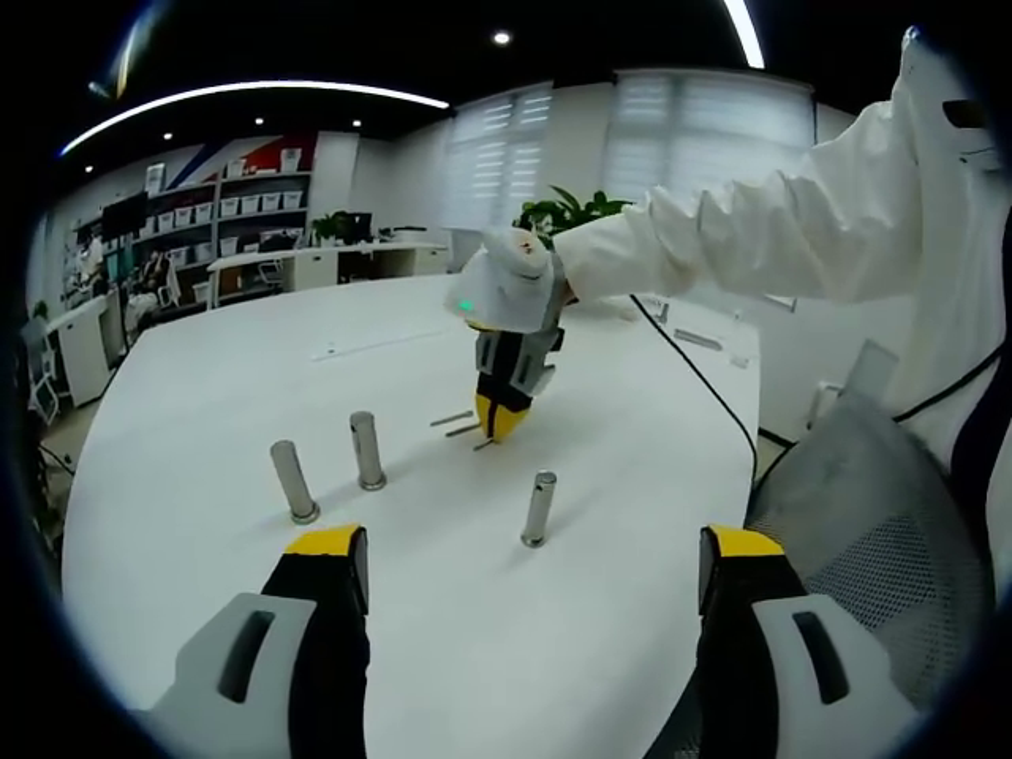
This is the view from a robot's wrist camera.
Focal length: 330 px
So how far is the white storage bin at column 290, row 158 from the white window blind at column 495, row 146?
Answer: About 3348 mm.
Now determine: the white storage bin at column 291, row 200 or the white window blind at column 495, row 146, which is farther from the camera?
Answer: The white storage bin.
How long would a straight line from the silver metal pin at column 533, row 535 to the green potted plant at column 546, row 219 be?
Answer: About 918 mm.
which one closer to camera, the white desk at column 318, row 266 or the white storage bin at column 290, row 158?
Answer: The white desk.
